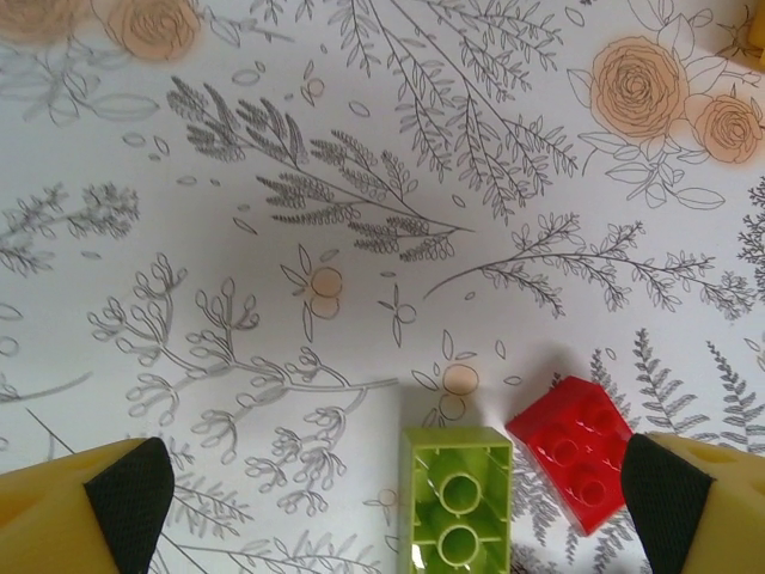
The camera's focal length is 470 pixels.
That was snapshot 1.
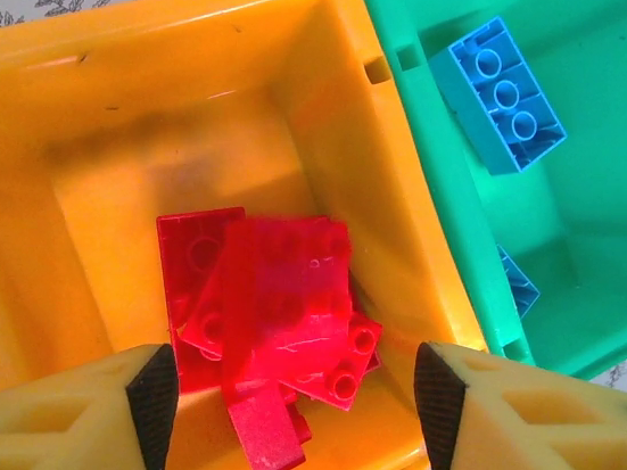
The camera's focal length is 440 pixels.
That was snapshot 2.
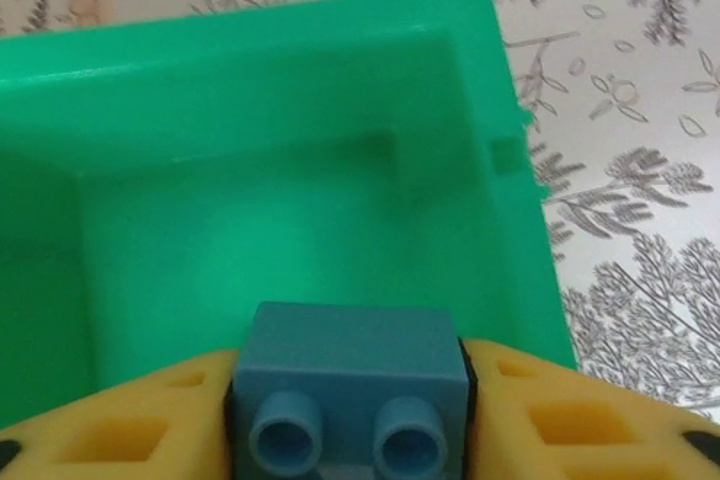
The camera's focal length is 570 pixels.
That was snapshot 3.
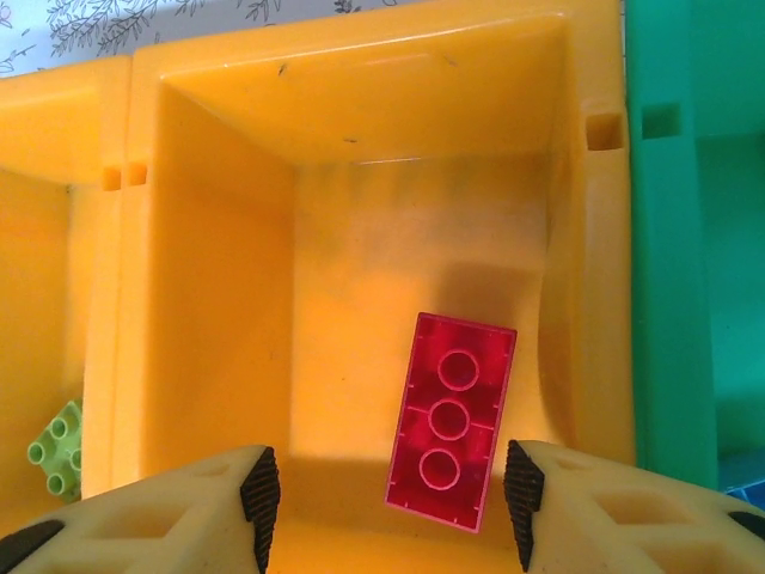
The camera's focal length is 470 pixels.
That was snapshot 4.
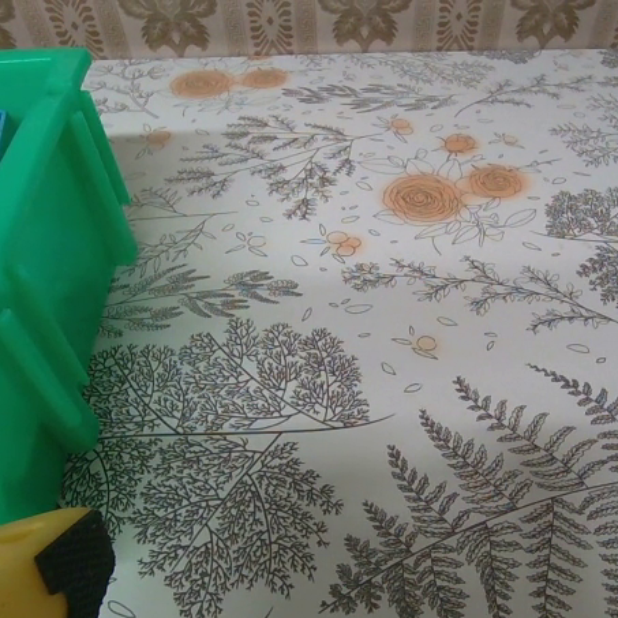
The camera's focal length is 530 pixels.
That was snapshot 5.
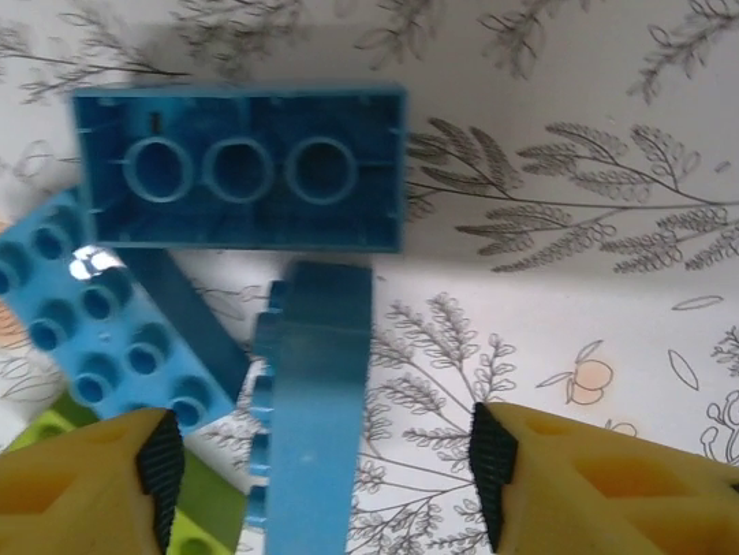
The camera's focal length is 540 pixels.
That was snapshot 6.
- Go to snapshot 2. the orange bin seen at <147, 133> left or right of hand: left
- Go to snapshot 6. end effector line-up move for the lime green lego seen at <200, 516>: left 3.3 cm, then down 5.9 cm
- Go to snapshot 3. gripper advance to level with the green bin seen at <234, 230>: 7.6 cm
